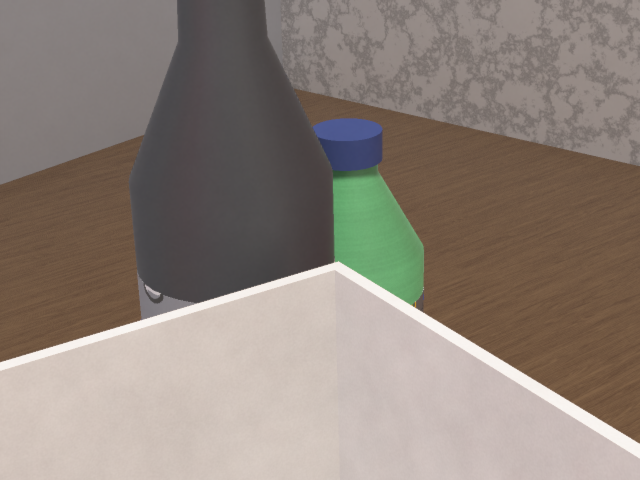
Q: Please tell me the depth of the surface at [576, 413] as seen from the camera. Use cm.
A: ~32.6 centimetres
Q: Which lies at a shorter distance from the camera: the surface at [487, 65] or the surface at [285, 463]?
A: the surface at [285, 463]
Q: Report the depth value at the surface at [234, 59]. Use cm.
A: ~42.2 centimetres
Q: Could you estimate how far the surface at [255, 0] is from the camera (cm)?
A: ~42.1 centimetres
